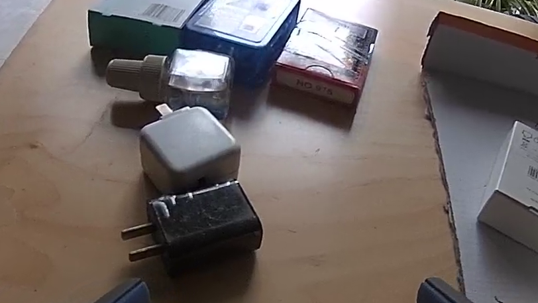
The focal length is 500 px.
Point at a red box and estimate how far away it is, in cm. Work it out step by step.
Position in the image: (327, 58)
Endpoints: (286, 43), (367, 71)
Span in pixels = √((367 - 286)² + (71 - 43)²) = 86 px
Actual span ≈ 5.7 cm
Distance = focal length · actual span / span in pixels = 500 · 5.7 / 86 = 33.1 cm
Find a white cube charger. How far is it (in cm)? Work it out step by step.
Position in the image: (188, 150)
Endpoints: (141, 160), (234, 138)
Span in pixels = √((234 - 141)² + (160 - 138)²) = 96 px
Actual span ≈ 4.7 cm
Distance = focal length · actual span / span in pixels = 500 · 4.7 / 96 = 24.5 cm
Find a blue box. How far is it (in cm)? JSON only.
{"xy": [244, 26], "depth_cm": 30.7}
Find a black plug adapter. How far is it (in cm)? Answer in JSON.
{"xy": [205, 227], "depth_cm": 21.0}
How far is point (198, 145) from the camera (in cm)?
23.3
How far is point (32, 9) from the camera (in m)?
1.017
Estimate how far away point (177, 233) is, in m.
0.206
